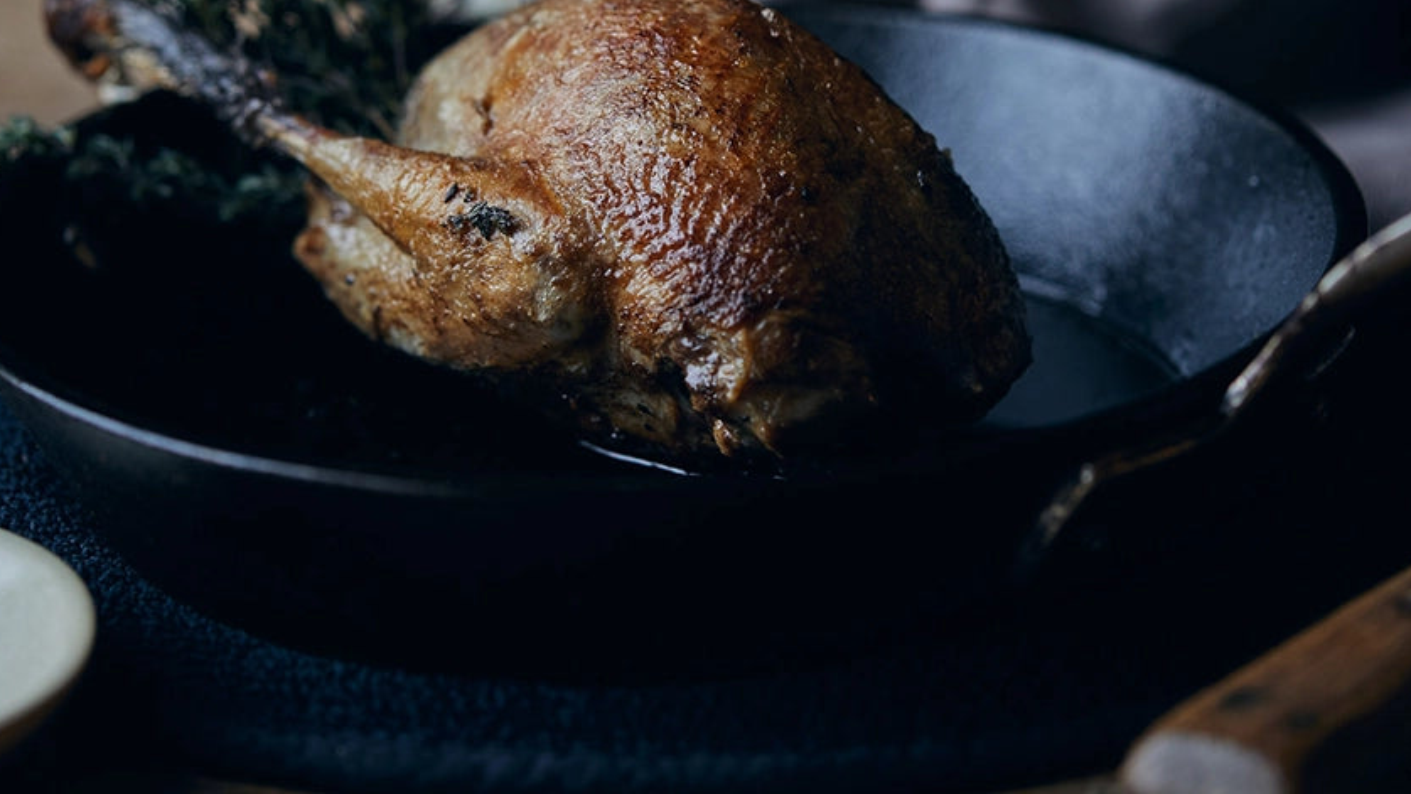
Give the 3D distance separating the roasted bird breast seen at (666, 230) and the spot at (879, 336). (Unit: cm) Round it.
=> 4 centimeters
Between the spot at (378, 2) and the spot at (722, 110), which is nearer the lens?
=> the spot at (722, 110)
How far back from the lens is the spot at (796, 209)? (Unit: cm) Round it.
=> 48 centimeters
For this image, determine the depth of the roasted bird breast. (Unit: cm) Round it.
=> 48 centimeters
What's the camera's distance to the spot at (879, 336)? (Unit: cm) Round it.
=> 48 centimeters
